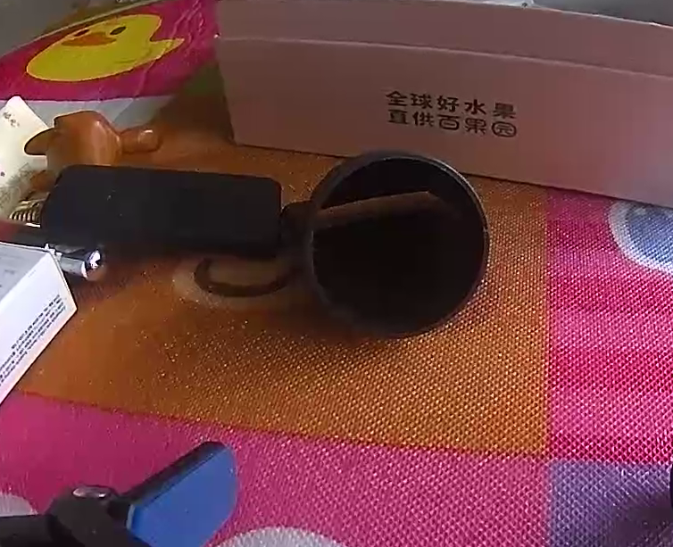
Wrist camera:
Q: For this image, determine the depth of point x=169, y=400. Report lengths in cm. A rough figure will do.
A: 18 centimetres or so.
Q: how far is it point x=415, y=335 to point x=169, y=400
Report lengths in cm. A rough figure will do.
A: It's about 7 centimetres.
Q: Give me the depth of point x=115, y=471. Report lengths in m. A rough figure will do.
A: It's roughly 0.17 metres from the lens.
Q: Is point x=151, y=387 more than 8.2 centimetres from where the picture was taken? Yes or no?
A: yes
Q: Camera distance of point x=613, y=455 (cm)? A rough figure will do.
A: That's 15 centimetres.
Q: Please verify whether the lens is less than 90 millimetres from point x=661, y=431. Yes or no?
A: no
